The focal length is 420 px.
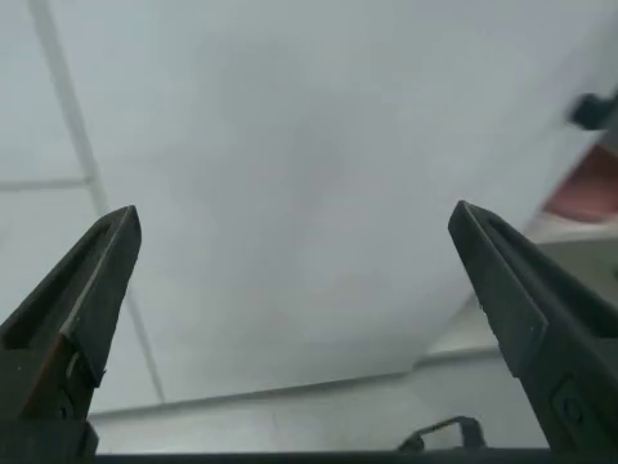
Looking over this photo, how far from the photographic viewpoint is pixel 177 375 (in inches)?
20.48

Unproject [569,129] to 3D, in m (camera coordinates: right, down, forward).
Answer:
(0.195, -0.077, 0.336)

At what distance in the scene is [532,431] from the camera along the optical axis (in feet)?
2.59

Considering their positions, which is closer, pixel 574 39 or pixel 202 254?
pixel 574 39

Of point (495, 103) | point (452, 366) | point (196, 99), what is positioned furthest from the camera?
point (452, 366)

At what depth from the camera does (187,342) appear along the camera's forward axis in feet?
1.50

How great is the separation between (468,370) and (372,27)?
759 mm

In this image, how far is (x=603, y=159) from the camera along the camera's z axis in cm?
56.5

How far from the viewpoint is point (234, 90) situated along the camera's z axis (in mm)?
239

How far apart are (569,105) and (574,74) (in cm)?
2.8

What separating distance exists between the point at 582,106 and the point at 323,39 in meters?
0.20

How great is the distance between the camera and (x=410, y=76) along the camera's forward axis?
262mm

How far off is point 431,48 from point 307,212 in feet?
0.47

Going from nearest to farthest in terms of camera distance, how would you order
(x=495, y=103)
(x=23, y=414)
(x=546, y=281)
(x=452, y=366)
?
(x=23, y=414) < (x=546, y=281) < (x=495, y=103) < (x=452, y=366)

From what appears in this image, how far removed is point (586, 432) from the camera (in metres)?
0.08

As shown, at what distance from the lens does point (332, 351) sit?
567 millimetres

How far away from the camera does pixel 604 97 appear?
0.32 metres

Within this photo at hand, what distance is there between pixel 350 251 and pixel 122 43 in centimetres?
25.6

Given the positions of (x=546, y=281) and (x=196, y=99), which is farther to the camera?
(x=196, y=99)

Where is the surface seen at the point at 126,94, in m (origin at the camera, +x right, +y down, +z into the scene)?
(-0.101, -0.076, 0.223)

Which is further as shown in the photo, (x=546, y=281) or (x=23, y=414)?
(x=546, y=281)

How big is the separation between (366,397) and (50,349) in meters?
0.75

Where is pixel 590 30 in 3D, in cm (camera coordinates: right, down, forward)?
(16.9, -12.2, 27.1)
